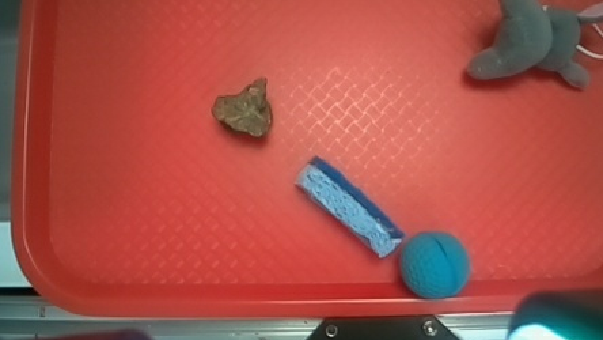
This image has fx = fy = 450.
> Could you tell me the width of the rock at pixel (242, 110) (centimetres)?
2.9 centimetres
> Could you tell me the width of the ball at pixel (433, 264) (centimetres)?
3.9 centimetres
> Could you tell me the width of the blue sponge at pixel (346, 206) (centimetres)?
2.0 centimetres
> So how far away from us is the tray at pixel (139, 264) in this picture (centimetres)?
27.6 centimetres
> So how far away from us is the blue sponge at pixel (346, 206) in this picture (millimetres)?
255 millimetres
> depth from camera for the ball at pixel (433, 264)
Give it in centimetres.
25.3 centimetres
